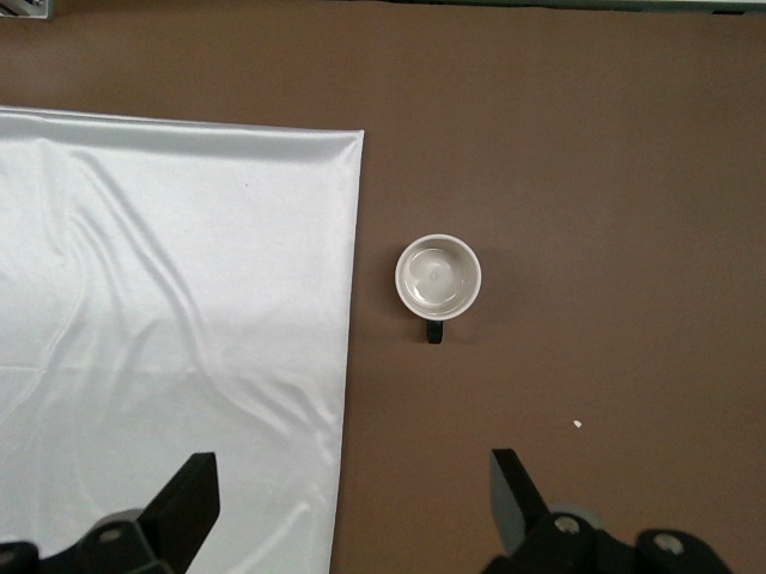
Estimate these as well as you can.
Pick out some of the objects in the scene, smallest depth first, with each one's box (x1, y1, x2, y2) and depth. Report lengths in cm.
- white mug: [395, 234, 481, 343], 58.9 cm
- white satin cloth: [0, 108, 363, 574], 60.7 cm

